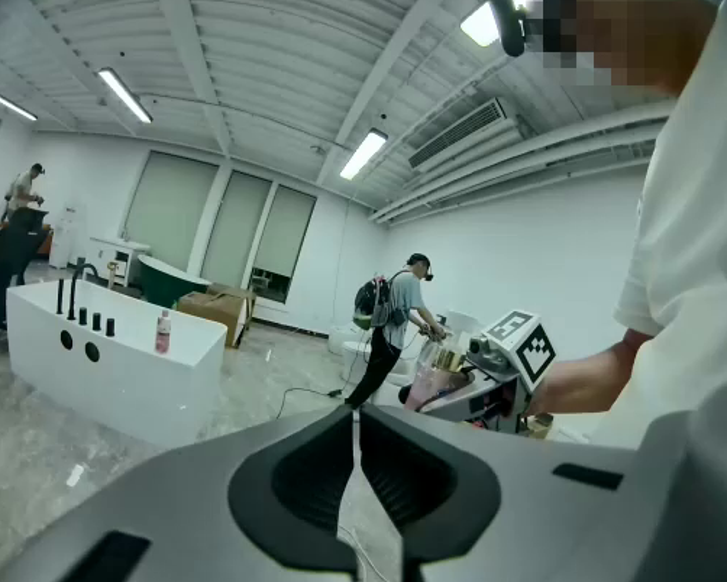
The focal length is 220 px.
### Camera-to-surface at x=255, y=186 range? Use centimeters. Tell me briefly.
I'd say 352 cm.

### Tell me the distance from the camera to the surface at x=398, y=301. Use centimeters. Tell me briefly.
It's 161 cm away.

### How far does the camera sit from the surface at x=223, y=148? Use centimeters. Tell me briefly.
278 cm, roughly.

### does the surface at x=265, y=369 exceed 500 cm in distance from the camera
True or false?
False.

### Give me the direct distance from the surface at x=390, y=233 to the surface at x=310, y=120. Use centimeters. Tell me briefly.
approx 247 cm

